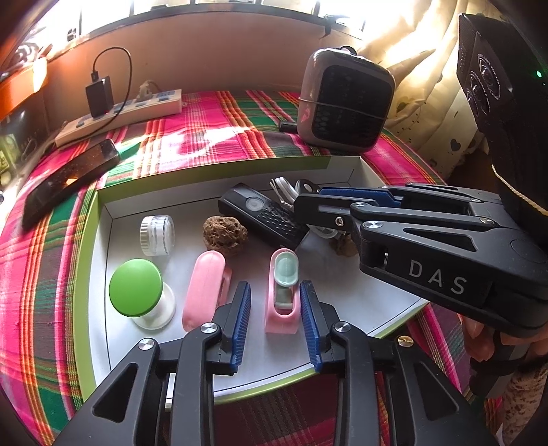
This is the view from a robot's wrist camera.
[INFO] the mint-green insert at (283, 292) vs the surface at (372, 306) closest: The mint-green insert at (283, 292)
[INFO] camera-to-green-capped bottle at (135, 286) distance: 0.09 m
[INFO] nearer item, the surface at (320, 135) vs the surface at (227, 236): The surface at (227, 236)
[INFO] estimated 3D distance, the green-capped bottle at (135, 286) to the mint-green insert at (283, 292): 0.08 m
